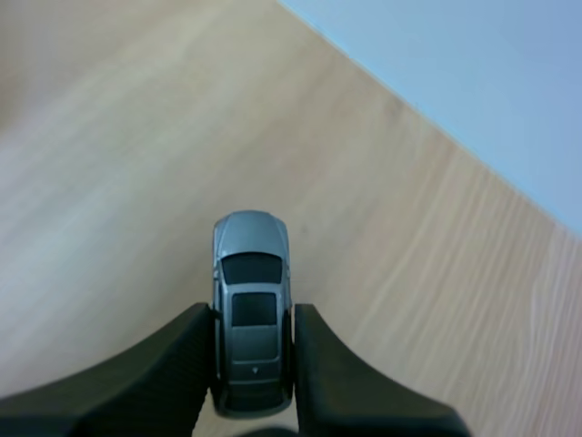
Operator: What's the real length of the car, longest dimension (mm)?
Robot: approx. 65 millimetres
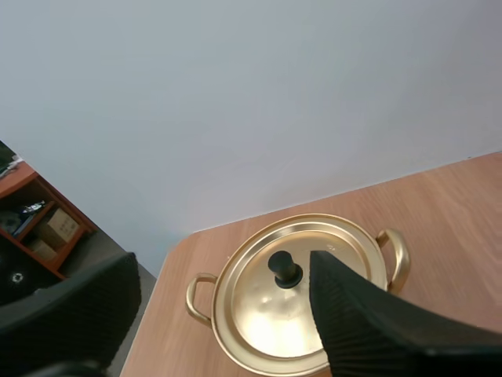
Operator: What's the real length of the black knob, longest dimension (mm)?
Robot: approx. 33 millimetres
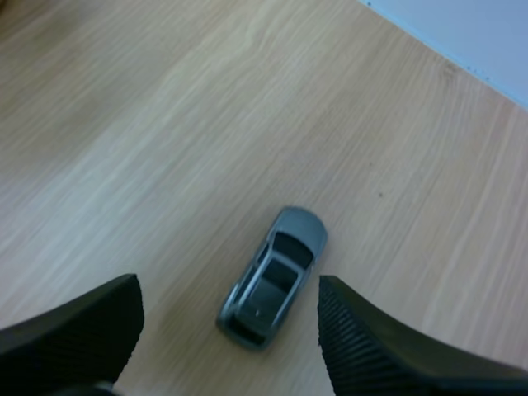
Operator: What's the real length of the grey car, longest dimension (mm)?
Robot: approx. 66 millimetres
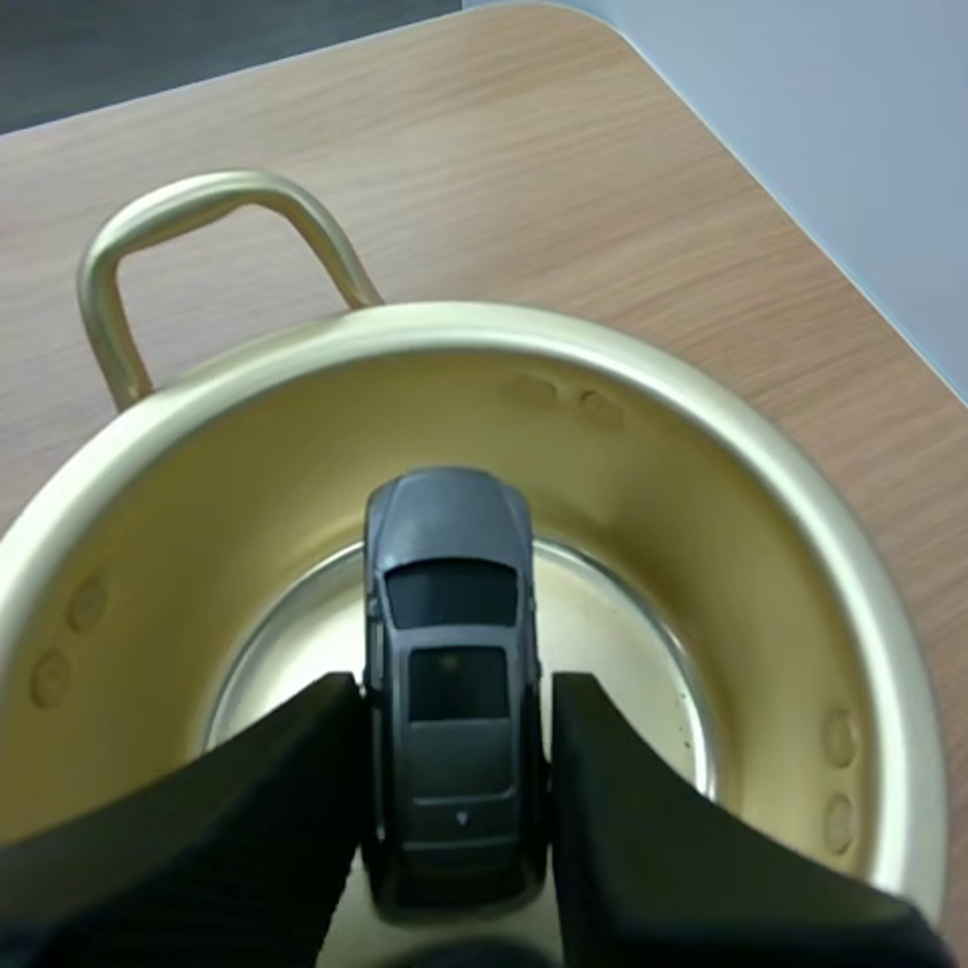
Operator: What's the real length of the small dark grey car, longest dimension (mm)?
Robot: approx. 63 millimetres
